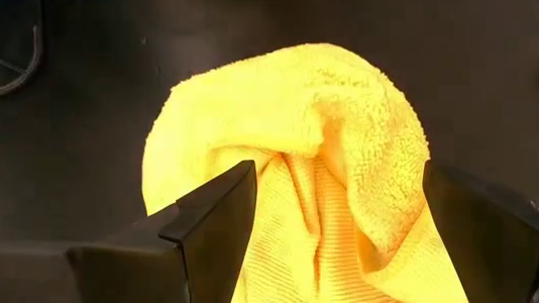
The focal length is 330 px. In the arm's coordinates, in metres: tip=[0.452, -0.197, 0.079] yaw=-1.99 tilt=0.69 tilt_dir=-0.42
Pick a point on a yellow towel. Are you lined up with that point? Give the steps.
Yellow towel: pixel (299, 109)
Going straight down, the gripper lands at: (333, 199)
Offset right in the picture ≈ -0.015 m
Offset up in the picture ≈ 0.034 m
Picture right, in the arm's axes = (cos(yaw), sin(yaw)) = (cos(-1.99), sin(-1.99)) = (-0.407, -0.913)
Picture up, in the arm's axes = (-sin(yaw), cos(yaw)) = (0.913, -0.407)
Move = offset right * picture right + offset up * picture up = -0.015 * (-0.407, -0.913) + 0.034 * (0.913, -0.407) = (0.037, 0.000) m
New position = tip + move = (0.452, -0.197) + (0.037, 0.000) = (0.489, -0.197) m
Distance to move = sqrt(0.037^2 + 0.000^2) = 0.037 m
Lined up (within 0.02 m)? 0.037 >= 0.02, so no
